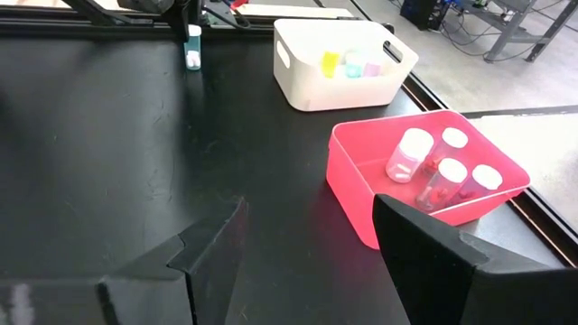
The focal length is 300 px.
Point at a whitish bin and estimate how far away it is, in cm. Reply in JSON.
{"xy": [307, 86], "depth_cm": 40.0}
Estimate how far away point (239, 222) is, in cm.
9.6
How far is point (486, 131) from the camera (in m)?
1.988
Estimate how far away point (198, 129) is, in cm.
37.6
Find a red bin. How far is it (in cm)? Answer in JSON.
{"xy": [362, 195], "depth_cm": 27.0}
